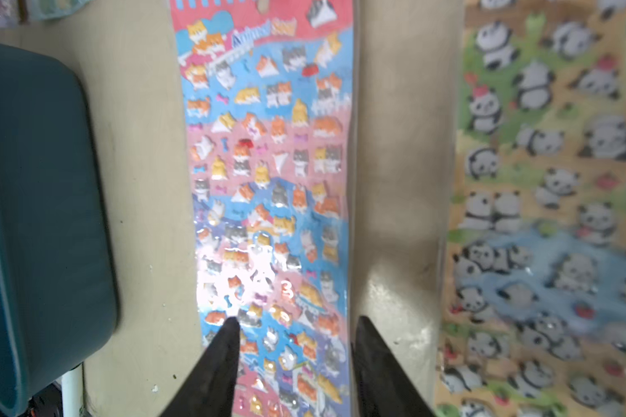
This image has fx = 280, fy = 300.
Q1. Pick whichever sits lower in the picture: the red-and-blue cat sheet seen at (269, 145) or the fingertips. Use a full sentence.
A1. In the picture, the fingertips appear lower than the red-and-blue cat sheet seen at (269, 145).

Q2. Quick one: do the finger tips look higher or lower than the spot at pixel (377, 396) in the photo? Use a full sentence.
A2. The finger tips are higher in the photo.

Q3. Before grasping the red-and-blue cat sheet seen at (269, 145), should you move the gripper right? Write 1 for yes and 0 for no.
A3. 0

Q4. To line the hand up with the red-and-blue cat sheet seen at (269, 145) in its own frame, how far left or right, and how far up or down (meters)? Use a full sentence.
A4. To center the red-and-blue cat sheet seen at (269, 145) on the tool axis, the gripper moves 0.014 meters left and 0.040 meters up.

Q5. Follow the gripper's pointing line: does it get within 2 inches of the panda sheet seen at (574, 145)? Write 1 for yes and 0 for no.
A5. 0

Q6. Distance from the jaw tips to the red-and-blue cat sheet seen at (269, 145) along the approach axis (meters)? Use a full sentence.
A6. In the gripper's forward direction, the gap from the tips to the red-and-blue cat sheet seen at (269, 145) measures 0.063 meters.

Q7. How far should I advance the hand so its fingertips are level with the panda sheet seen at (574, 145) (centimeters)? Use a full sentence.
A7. In the gripper's forward direction, the gap from the tips to the panda sheet seen at (574, 145) measures 1.8 centimeters.

